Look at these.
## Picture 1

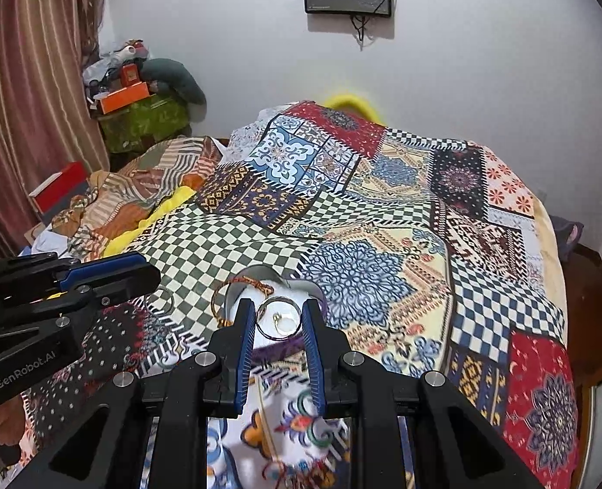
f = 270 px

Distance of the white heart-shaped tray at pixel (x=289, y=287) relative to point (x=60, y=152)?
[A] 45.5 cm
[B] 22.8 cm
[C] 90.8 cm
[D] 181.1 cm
[D] 181.1 cm

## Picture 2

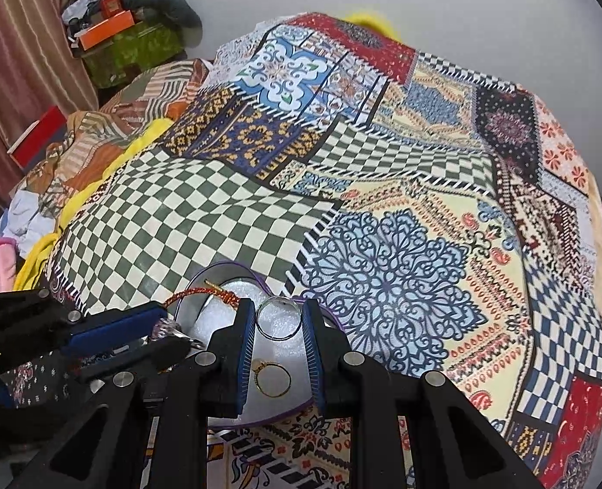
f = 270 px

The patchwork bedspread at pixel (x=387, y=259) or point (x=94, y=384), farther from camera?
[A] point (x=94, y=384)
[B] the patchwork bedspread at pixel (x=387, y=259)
[B] the patchwork bedspread at pixel (x=387, y=259)

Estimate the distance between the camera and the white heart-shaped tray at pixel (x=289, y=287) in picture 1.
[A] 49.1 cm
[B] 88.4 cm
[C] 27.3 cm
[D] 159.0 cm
[C] 27.3 cm

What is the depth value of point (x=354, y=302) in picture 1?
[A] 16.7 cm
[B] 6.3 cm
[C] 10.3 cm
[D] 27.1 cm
[D] 27.1 cm

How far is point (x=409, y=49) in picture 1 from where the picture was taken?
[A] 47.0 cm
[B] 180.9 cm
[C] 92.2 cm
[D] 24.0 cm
[C] 92.2 cm

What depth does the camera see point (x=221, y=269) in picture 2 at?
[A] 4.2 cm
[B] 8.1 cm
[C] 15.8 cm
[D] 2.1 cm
[C] 15.8 cm

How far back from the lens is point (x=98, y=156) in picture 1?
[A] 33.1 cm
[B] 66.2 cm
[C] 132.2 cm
[C] 132.2 cm

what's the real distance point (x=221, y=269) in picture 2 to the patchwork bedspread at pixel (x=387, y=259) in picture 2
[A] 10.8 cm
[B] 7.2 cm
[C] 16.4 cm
[A] 10.8 cm

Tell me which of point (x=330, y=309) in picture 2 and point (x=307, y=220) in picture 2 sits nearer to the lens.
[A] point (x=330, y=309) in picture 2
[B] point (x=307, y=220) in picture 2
[A] point (x=330, y=309) in picture 2

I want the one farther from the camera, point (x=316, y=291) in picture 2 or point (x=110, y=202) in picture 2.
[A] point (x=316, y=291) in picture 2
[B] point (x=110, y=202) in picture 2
[B] point (x=110, y=202) in picture 2

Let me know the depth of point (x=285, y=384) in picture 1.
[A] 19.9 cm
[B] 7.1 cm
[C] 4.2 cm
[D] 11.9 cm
[A] 19.9 cm

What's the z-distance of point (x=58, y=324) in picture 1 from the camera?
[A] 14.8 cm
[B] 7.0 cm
[B] 7.0 cm

